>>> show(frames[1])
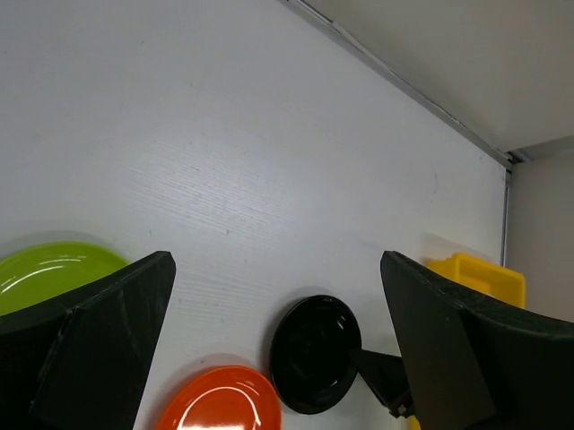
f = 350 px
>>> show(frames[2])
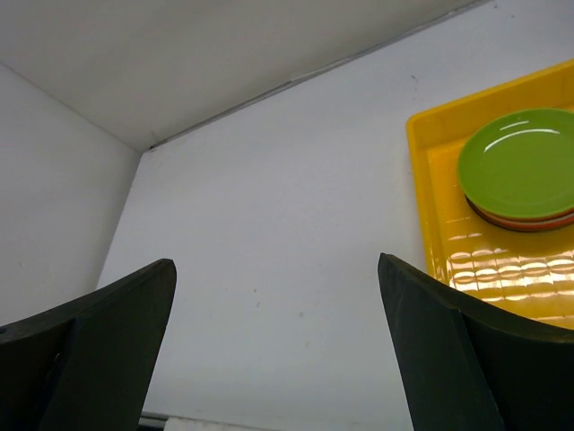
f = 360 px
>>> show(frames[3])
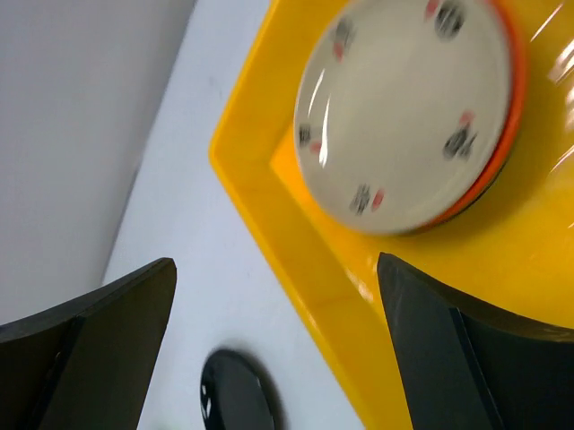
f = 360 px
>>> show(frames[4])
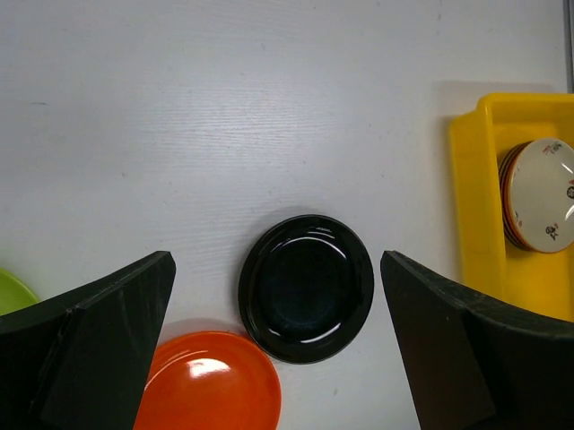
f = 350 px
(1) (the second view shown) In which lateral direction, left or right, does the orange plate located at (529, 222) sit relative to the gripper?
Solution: right
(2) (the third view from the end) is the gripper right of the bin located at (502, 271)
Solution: no
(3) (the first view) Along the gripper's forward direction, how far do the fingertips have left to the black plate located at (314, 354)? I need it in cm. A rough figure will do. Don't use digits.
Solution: seven centimetres
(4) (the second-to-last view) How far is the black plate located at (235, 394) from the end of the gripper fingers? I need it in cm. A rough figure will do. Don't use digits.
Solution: thirty-two centimetres
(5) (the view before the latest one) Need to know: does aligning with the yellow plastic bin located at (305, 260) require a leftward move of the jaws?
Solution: no
